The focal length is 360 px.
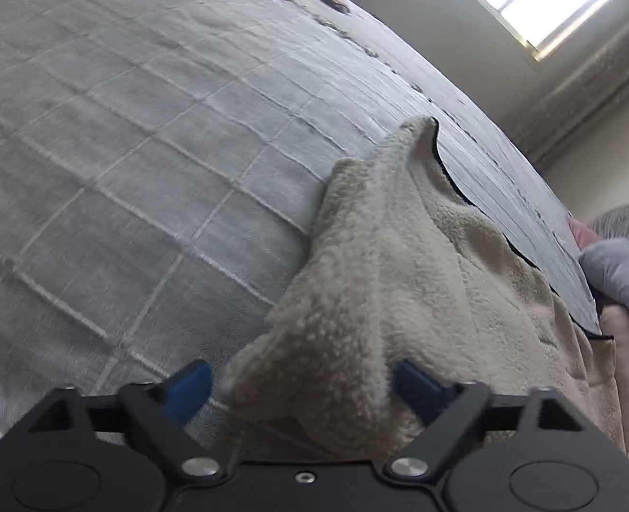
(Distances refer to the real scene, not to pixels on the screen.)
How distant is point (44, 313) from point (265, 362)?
0.10 m

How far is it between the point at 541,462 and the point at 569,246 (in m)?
1.24

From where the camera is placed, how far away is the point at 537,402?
0.260 ft

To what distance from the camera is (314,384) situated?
0.412ft

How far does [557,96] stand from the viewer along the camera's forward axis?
1742 mm

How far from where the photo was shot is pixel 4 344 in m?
0.10

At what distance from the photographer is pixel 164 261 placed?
0.562 feet

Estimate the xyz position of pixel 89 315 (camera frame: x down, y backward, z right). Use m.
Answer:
(0.025, -0.133, -0.100)

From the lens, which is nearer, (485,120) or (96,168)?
(96,168)

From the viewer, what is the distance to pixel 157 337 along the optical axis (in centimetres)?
14.9

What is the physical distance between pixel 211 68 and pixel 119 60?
92 millimetres

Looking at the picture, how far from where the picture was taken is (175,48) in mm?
280

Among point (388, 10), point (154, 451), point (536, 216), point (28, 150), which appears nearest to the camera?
point (154, 451)

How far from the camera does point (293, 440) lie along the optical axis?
6.17 inches

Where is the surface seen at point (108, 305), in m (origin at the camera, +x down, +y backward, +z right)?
(0.021, -0.142, -0.094)

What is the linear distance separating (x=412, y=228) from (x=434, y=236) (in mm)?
30

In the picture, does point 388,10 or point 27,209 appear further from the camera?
point 388,10

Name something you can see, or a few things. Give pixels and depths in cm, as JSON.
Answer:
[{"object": "bed", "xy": [87, 159], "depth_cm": 17.1}]
